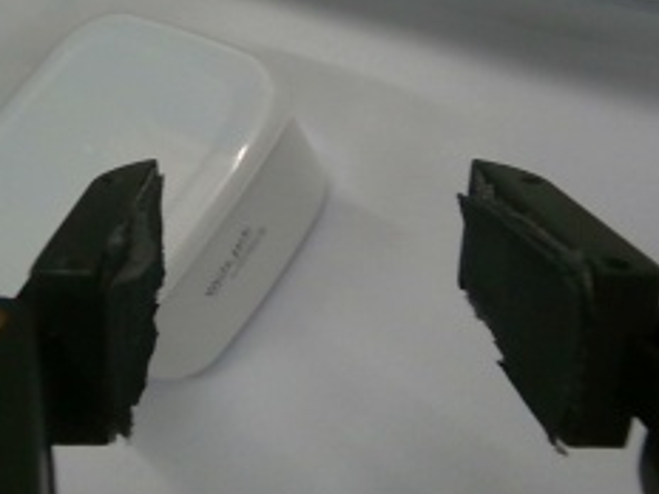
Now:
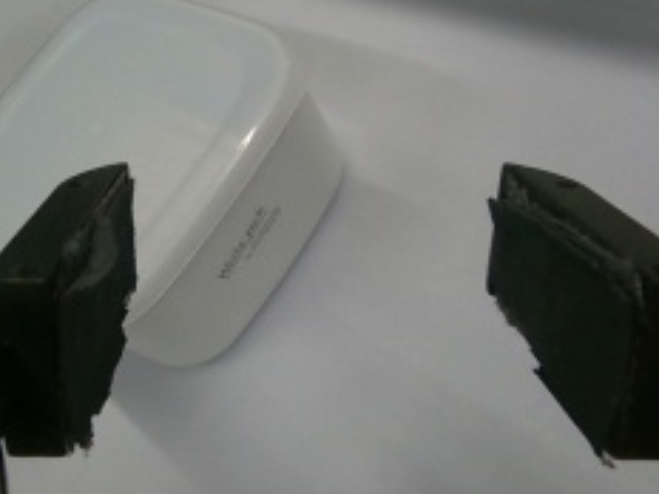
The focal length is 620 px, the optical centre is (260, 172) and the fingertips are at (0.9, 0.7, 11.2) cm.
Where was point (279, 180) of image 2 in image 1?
[265, 201]
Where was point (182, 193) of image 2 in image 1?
[175, 210]
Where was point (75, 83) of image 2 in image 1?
[70, 102]
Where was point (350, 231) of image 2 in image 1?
[332, 249]
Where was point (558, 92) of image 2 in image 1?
[532, 119]
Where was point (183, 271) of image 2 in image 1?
[175, 286]
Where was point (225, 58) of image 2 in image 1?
[216, 82]
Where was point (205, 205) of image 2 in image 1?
[196, 224]
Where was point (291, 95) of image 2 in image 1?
[278, 118]
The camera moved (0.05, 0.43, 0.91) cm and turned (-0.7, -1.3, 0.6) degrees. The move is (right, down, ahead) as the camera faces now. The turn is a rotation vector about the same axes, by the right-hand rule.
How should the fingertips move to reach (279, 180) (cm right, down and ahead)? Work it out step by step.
Same point in image 1: (265, 201)
Lens distortion: small
With the camera's turn undone = (265, 201) rotated by (0.7, 1.3, -0.6) degrees = (279, 193)
Disparity in y = 193 - 180 = 13 px
Pixels from centre = 193 - 172 = 21 px
Depth = (focal length * move down - pixels from centre * move ahead) / disparity = (620 * 0.43 - 21 * 0.91) / 13 = (266.6 - 19.11) / 13 = 247.49 / 13 = 19.0 cm
Right of the camera = (x - centre x) * depth / focal length = (279 - 260) * 19.0 / 620 = 0.6 cm
Down from the camera = (y - centre y) * depth / focal length = (180 - 172) * 19.0 / 620 = 0.2 cm
From the fingertips = (right, down, depth) - fingertips = (0.6, 0.2, 19.0) - (0.9, 0.7, 11.2) = (-0.3, -0.5, 7.8) cm
Between the fingers? no
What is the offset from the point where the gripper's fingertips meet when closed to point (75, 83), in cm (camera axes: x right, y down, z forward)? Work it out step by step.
Same point in image 1: (70, 102)
Lens distortion: small
With the camera's turn undone = (70, 102) rotated by (0.7, 1.3, -0.6) degrees = (84, 97)
Disparity in y = 97 - 83 = 14 px
Pixels from centre = 97 - 172 = -75 px
Depth = (focal length * move down - pixels from centre * move ahead) / disparity = (620 * 0.43 - (-75) * 0.91) / 14 = (266.6 - (-68.25)) / 14 = 334.85 / 14 = 23.9 cm
Right of the camera = (x - centre x) * depth / focal length = (75 - 260) * 23.9 / 620 = -7.1 cm
Down from the camera = (y - centre y) * depth / focal length = (83 - 172) * 23.9 / 620 = -3.4 cm
From the fingertips = (right, down, depth) - fingertips = (-7.1, -3.4, 23.9) - (0.9, 0.7, 11.2) = (-8.0, -4.1, 12.7) cm
Between the fingers? no
